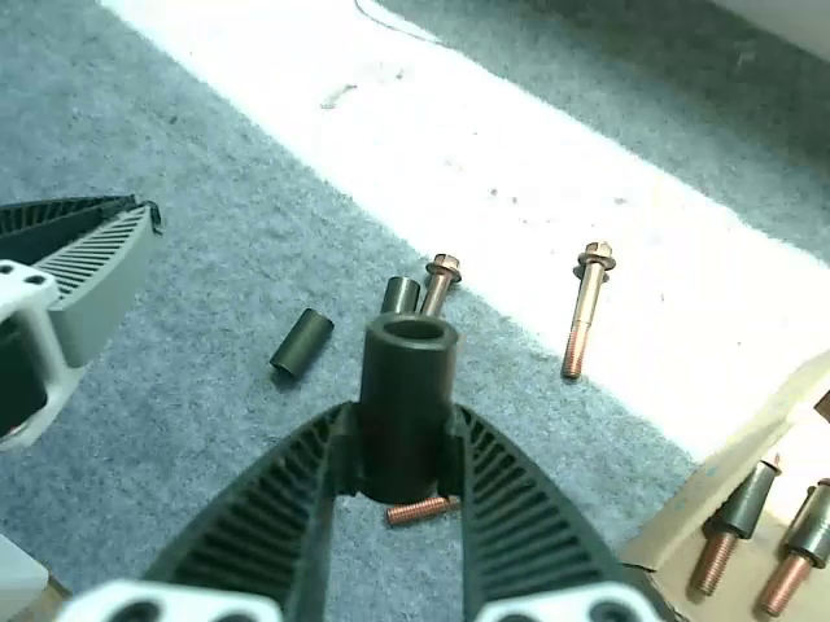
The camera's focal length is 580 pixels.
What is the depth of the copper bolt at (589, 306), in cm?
31.2
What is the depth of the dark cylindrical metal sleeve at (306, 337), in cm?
29.0
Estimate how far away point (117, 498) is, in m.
0.279
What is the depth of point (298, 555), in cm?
8.0
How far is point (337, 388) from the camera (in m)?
0.300
